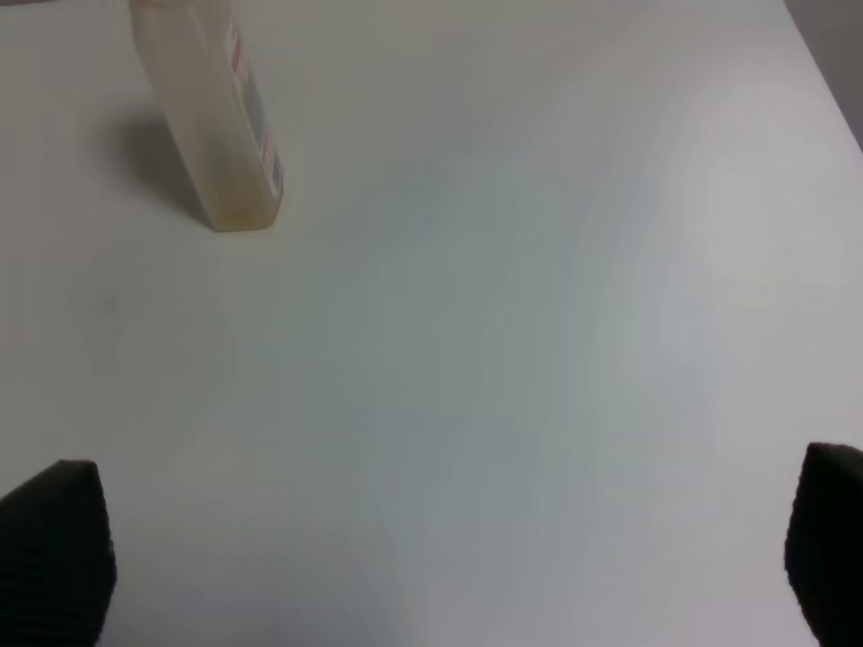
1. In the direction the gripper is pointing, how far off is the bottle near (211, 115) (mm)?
349 mm
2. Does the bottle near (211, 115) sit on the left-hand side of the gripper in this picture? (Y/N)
Y
